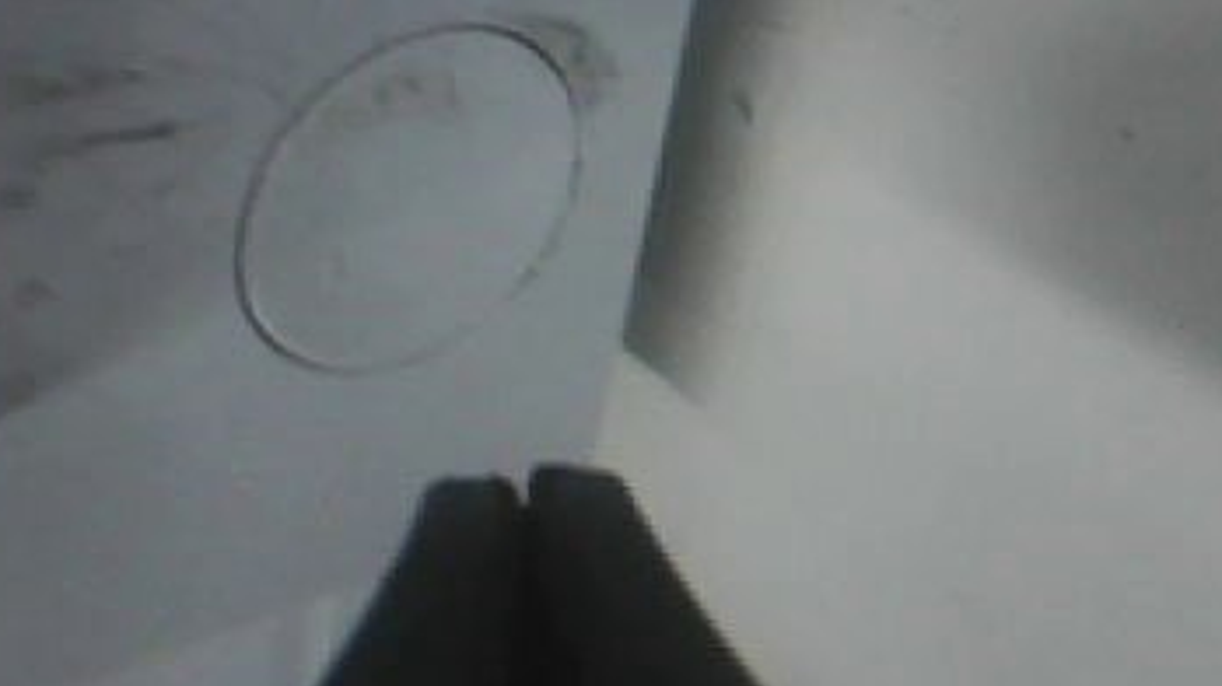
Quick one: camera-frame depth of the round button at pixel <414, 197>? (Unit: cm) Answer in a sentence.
Along the camera's viewing axis, the round button at pixel <414, 197> is 15.5 cm out.

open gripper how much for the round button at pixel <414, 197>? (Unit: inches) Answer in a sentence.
A gripper closing on the round button at pixel <414, 197> needs an opening of about 1.4 in.

